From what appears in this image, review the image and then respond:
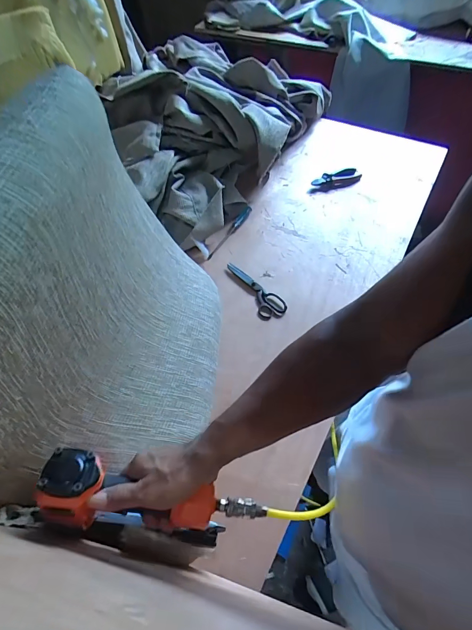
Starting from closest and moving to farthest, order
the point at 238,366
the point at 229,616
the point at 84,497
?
1. the point at 229,616
2. the point at 84,497
3. the point at 238,366

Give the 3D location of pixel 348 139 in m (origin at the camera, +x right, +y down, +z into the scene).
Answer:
(0.370, -0.579, 1.107)

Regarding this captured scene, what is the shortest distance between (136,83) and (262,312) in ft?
2.285

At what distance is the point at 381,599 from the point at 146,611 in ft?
1.019

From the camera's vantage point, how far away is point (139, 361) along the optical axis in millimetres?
515

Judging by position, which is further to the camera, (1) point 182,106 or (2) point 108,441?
(1) point 182,106

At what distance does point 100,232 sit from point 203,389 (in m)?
0.300

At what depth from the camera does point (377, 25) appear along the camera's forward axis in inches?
52.19

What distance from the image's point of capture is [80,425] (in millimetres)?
441

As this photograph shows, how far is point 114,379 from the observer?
0.482 m

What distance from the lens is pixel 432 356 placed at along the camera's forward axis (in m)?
0.253

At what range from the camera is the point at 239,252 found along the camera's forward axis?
2.823 feet

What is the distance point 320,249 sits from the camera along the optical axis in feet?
2.843

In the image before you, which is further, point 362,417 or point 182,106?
point 182,106

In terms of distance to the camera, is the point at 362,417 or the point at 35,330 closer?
the point at 35,330

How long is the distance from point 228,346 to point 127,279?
0.275 metres

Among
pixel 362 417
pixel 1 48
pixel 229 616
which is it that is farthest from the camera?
pixel 1 48

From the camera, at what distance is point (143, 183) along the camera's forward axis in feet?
2.744

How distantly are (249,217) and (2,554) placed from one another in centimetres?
83.2

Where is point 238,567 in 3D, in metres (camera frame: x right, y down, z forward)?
(0.004, 0.381, 0.506)

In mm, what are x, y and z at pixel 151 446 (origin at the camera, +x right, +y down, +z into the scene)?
(-126, 195, 498)

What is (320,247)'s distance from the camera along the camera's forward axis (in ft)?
2.853

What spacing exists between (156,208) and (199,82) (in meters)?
0.431
